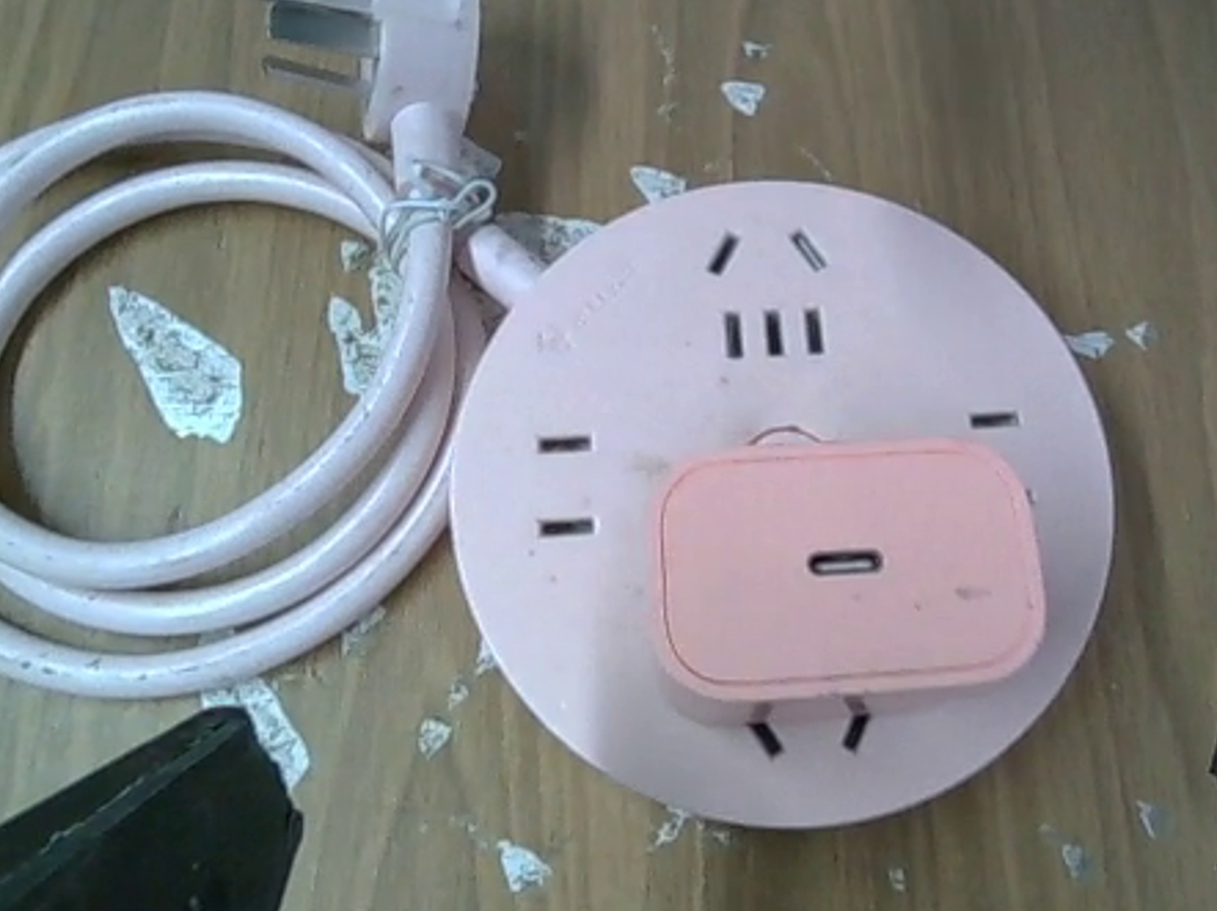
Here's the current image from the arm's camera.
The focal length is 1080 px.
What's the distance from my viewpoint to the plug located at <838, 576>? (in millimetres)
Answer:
115
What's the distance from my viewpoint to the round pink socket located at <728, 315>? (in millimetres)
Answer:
170
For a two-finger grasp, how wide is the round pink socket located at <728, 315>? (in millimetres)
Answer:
98
